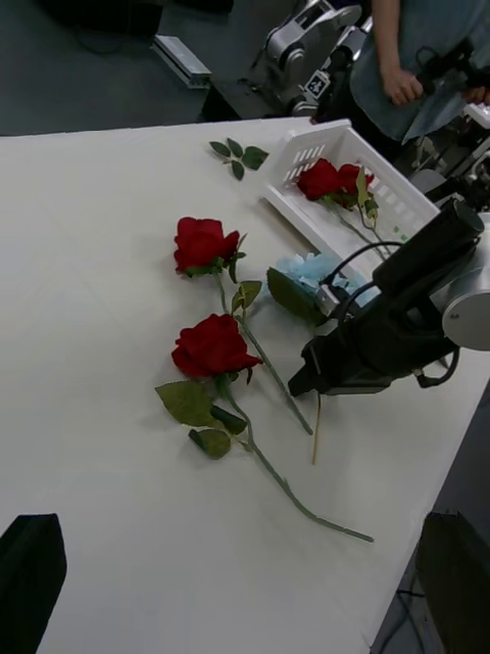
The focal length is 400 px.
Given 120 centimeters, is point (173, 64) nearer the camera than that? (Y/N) N
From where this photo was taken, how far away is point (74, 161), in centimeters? 56.3 centimeters
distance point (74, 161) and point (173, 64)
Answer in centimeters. 233.8 centimeters
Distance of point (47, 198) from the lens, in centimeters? 50.4 centimeters
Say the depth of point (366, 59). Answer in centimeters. 121.6 centimeters
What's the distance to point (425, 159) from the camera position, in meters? 3.294 meters
